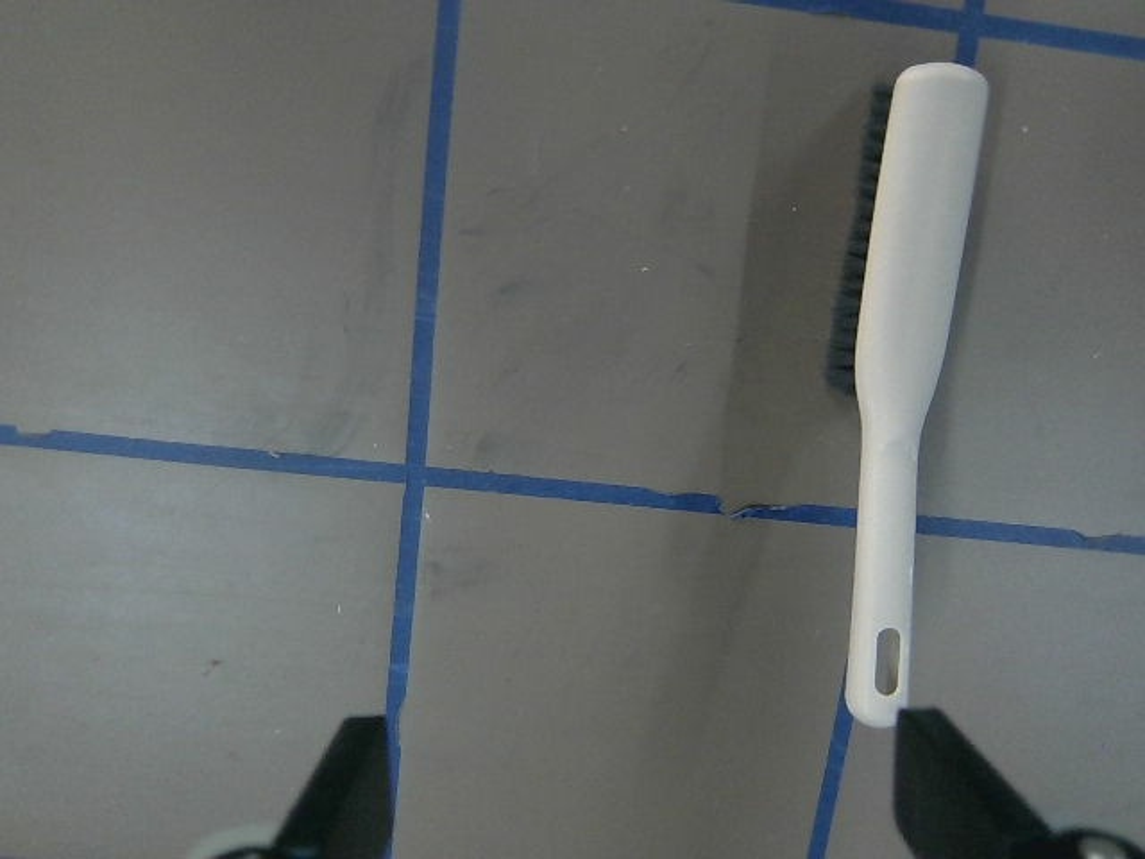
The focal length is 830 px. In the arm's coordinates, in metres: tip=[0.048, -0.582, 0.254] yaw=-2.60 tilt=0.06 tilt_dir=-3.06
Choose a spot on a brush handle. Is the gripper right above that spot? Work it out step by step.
Brush handle: at (932, 144)
Going straight down, the gripper lands at: (576, 483)
Error right in the image ≈ 0.146 m
Error up in the image ≈ 0.148 m
Image right, in the arm's axes = (cos(yaw), sin(yaw)) = (cos(-2.60), sin(-2.60)) = (-0.857, -0.516)
Image up, in the arm's axes = (-sin(yaw), cos(yaw)) = (0.516, -0.857)
Move = error right * image right + error up * image up = 0.146 * (-0.857, -0.516) + 0.148 * (0.516, -0.857) = (-0.049, -0.202) m
New position = tip + move = (0.048, -0.582) + (-0.049, -0.202) = (-0.001, -0.784) m
Distance to move = sqrt((-0.049)^2 + (-0.202)^2) = 0.208 m
Lined up (within 0.02 m)? 0.208 >= 0.02, so no
